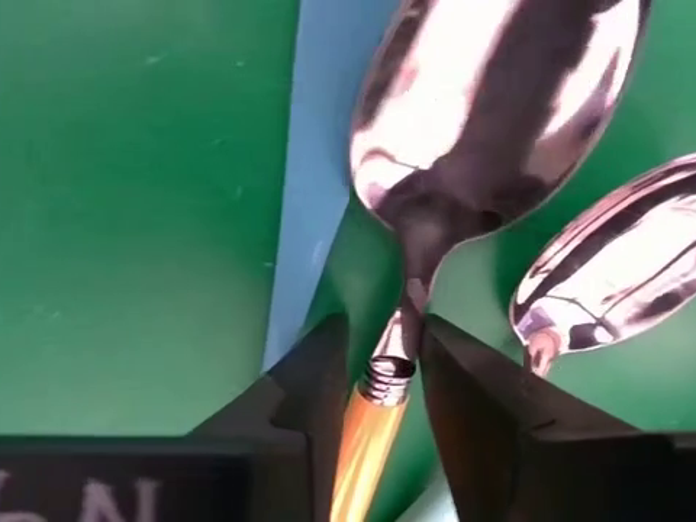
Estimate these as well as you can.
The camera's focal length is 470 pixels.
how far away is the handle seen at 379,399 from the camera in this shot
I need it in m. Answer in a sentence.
That's 0.103 meters.

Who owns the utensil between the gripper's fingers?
I can't tell from the photo.

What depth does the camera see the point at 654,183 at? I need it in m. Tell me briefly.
Roughly 0.083 meters from the viewpoint.

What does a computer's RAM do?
It temporarily holds the data and programs that the computer is currently using.

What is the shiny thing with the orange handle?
It is a metal spoon.

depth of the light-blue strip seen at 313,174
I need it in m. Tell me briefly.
Maybe 0.087 meters.

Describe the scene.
A black gripper is positioned around a shiny utensil over a green surface. Another shiny utensil is partly visible on the right, and a blue strip runs along the left of the middle.

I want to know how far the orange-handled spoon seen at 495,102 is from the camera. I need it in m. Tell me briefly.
About 0.077 meters.

